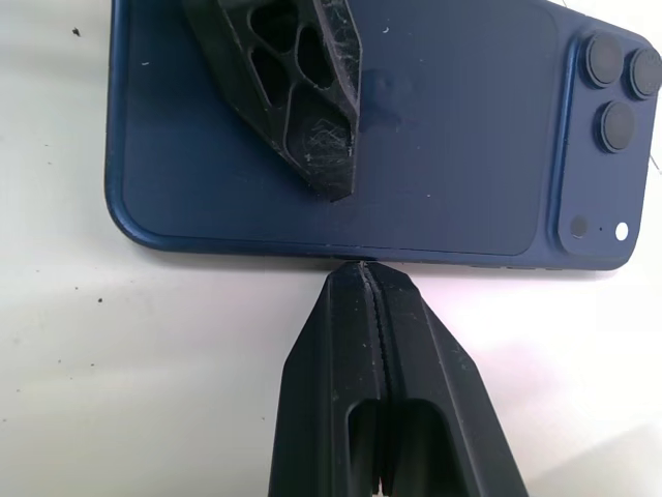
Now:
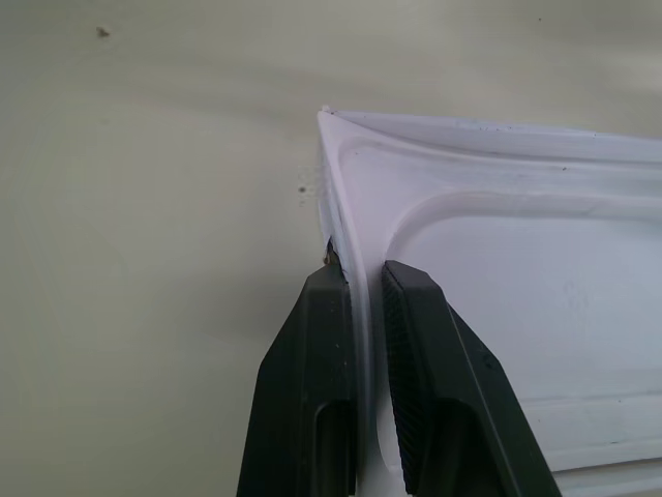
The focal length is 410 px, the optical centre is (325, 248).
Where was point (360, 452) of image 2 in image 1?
on the gripper
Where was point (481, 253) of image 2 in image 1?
out of view
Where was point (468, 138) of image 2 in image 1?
out of view
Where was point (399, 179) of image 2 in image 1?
out of view
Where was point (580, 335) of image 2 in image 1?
out of view
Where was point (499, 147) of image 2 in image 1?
out of view
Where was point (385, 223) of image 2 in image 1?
out of view
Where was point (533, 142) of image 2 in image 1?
out of view
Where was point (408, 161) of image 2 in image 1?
out of view
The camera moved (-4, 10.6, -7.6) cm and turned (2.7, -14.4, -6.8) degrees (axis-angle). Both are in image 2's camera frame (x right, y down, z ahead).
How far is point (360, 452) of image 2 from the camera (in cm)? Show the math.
In image 1: it moves with the camera, so can't triangulate
Estimated depth: about 6.2 cm
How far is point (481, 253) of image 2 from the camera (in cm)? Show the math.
In image 1: out of view, so can't triangulate
Estimated depth: about 11.7 cm
